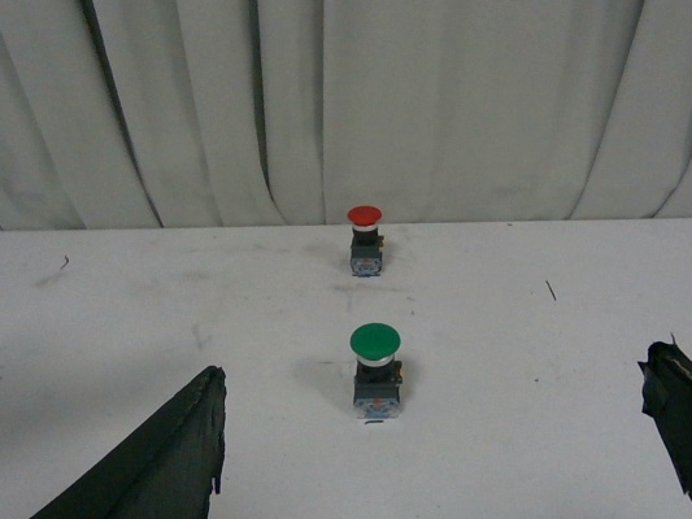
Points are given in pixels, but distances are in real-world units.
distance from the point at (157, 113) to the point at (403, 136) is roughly 29.5 cm
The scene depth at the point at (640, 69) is 54.7 cm.
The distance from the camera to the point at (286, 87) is 59.4 cm.
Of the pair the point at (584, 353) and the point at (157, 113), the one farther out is the point at (157, 113).
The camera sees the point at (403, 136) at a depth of 62.3 cm.
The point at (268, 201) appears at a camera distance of 69.4 cm.
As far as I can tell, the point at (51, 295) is 61.2 cm from the camera.
